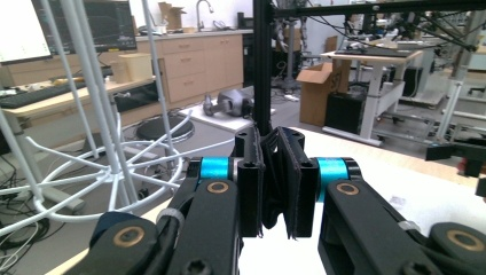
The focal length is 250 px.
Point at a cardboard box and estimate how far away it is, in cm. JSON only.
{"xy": [322, 78], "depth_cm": 215.7}
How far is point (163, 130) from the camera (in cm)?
135.5
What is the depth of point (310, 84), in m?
2.27
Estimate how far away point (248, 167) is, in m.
0.08
